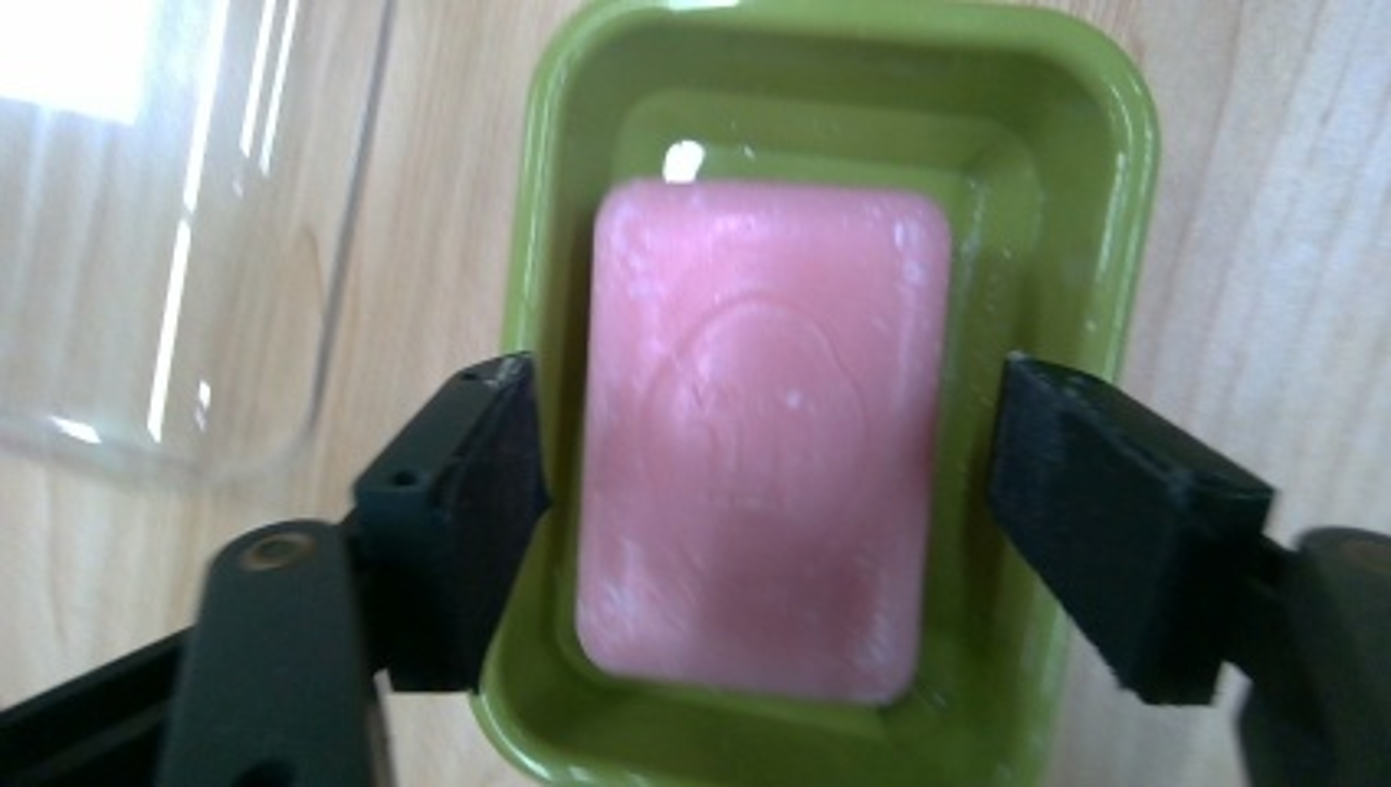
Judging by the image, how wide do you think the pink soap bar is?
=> 1.9 inches
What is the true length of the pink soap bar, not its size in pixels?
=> 2.9 inches
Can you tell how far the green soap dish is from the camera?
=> 4.6 inches
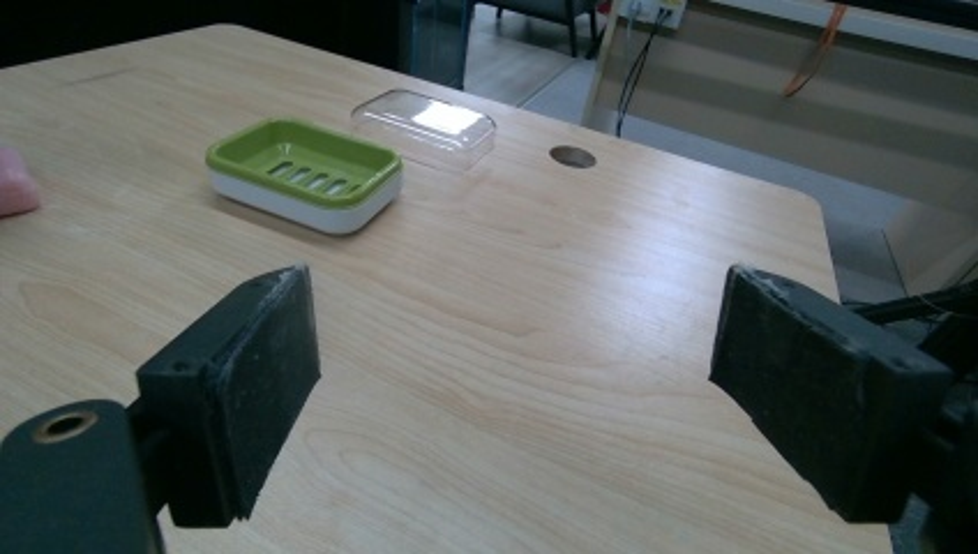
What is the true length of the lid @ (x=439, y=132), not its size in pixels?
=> 5.3 inches
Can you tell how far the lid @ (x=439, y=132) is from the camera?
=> 18.1 inches
